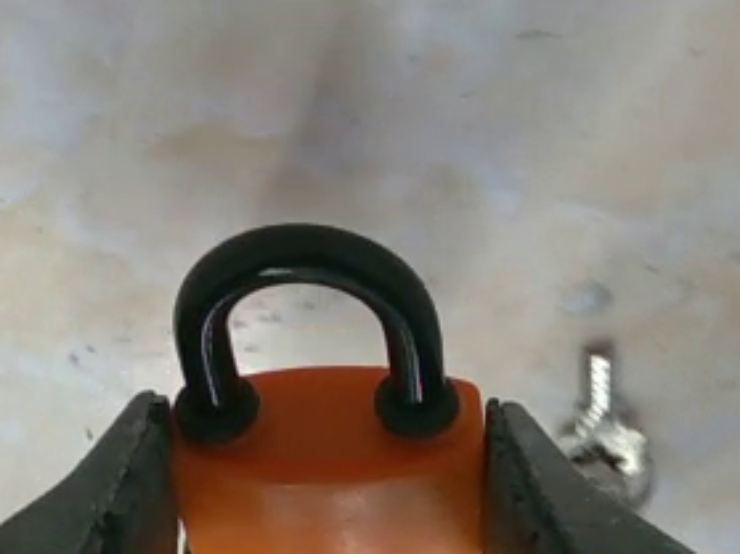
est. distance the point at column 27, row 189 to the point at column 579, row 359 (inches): 4
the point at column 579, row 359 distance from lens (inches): 8
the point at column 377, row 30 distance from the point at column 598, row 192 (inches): 2
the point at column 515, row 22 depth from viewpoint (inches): 6
